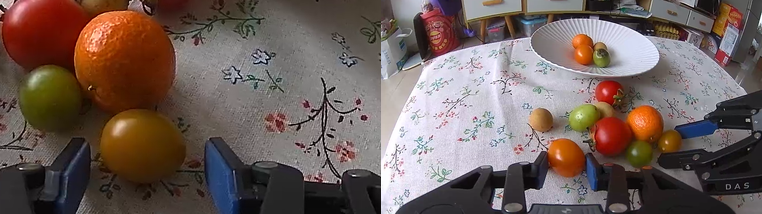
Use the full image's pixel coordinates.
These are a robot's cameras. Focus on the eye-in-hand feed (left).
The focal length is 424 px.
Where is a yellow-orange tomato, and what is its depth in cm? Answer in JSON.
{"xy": [142, 145], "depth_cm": 14.8}
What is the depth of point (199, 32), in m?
0.21
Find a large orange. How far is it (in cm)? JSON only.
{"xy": [123, 61], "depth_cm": 15.6}
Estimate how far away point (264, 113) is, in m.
0.18
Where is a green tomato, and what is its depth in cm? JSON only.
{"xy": [50, 96], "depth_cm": 16.3}
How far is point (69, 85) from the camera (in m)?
0.17
